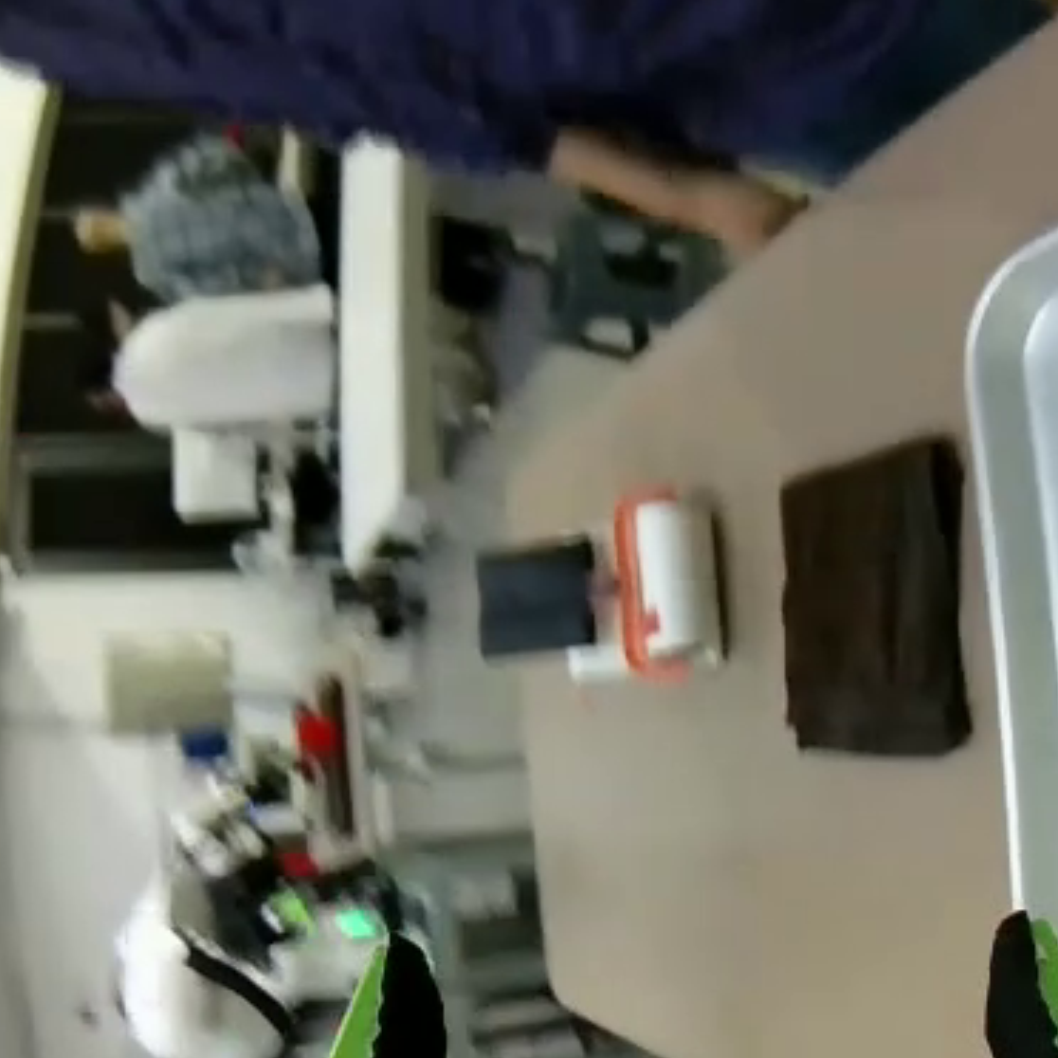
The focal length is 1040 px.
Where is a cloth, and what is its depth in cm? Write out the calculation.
Location: (877, 684)
Edges: (870, 458), (880, 754)
Size in the image = √((880 - 870)² + (754 - 458)²) = 296 px
Physical size ≈ 16.5 cm
Depth = focal length × physical size / size in the image = 1040 × 16.5 / 296 = 58.0 cm
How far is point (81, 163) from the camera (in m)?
4.902
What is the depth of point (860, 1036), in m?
0.604
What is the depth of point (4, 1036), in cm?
402.1
